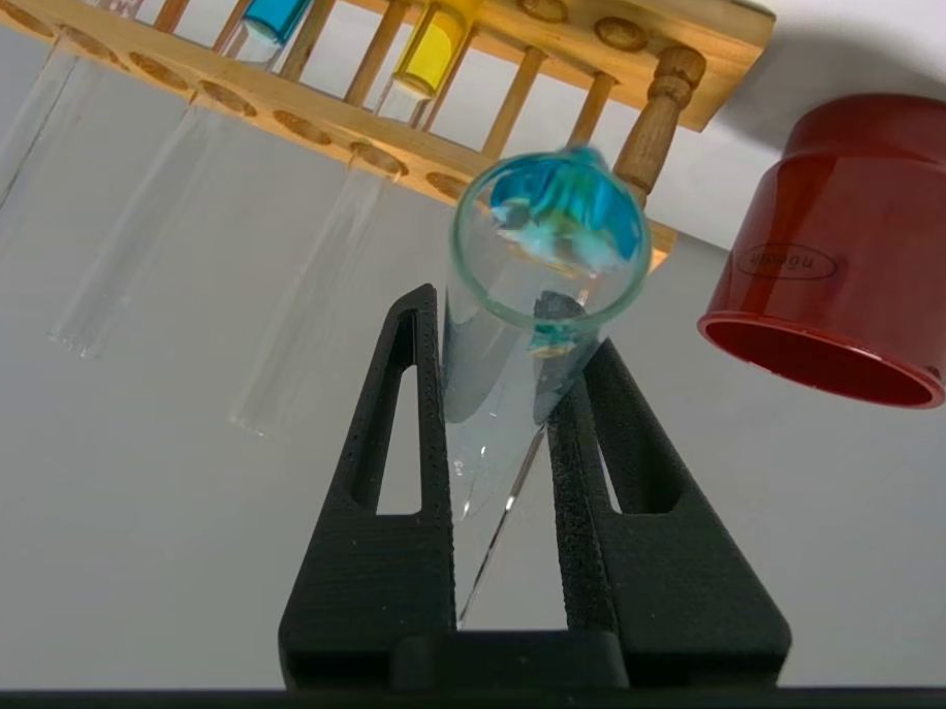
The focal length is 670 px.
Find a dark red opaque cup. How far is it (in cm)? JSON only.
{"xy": [864, 246], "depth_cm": 21.0}
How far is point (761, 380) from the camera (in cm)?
41.9
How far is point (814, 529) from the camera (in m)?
0.409
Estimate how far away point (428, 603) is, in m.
0.072
